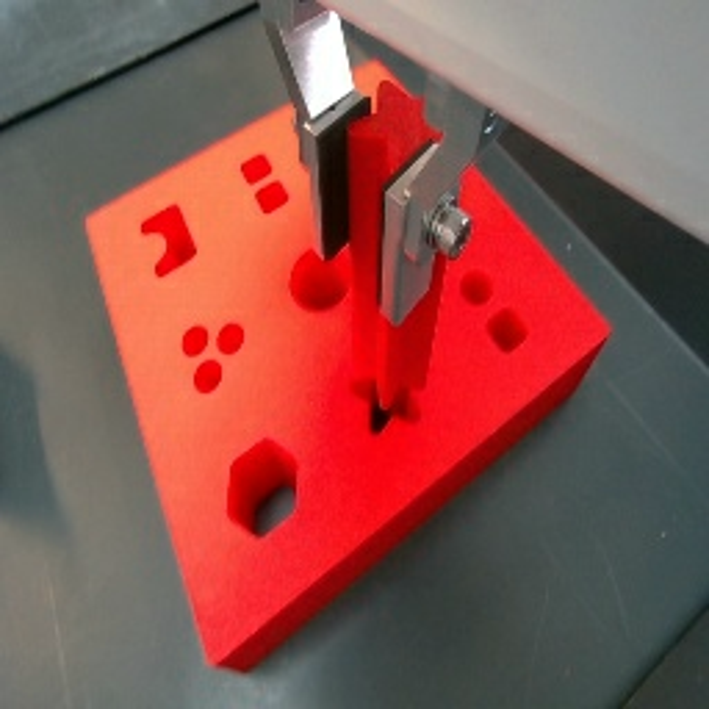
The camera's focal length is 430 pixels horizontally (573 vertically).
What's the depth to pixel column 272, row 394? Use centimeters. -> 22.1
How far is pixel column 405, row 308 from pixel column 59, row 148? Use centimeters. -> 40.0
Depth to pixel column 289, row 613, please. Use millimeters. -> 192
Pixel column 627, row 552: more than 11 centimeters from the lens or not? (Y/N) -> Y.
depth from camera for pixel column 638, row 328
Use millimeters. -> 282
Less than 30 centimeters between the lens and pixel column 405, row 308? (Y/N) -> Y.
